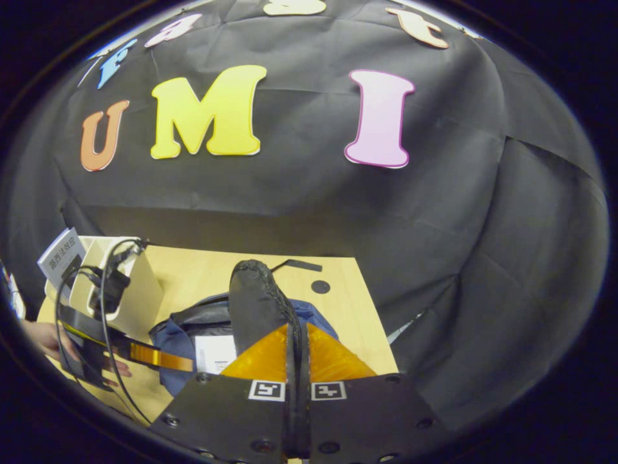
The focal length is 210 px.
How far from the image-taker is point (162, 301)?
0.452 meters

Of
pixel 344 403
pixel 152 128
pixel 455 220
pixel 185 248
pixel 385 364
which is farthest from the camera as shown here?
pixel 185 248

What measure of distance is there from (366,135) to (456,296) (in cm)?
73.6

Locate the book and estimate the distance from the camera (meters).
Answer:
(214,353), 0.327 meters

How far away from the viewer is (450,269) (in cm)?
68.6

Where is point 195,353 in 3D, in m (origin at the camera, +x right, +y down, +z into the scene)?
(-0.229, 0.275, 0.316)

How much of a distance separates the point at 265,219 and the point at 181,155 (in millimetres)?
340

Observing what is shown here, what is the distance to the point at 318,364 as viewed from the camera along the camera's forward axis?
3.29 inches

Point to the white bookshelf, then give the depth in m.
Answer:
(136,289), 0.331 m

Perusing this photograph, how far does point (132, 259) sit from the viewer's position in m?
0.342

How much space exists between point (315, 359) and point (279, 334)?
0.035 m

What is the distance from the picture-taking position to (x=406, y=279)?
2.379ft

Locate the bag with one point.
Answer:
(177, 334)

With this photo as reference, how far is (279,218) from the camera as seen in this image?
0.608 meters

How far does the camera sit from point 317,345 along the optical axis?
10.4cm

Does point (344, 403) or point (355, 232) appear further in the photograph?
point (355, 232)

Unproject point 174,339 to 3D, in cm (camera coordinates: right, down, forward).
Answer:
(-28.7, 25.3, 32.7)

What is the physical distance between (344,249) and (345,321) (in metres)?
0.281

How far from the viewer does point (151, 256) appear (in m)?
0.616

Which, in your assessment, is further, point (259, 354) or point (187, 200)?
point (187, 200)
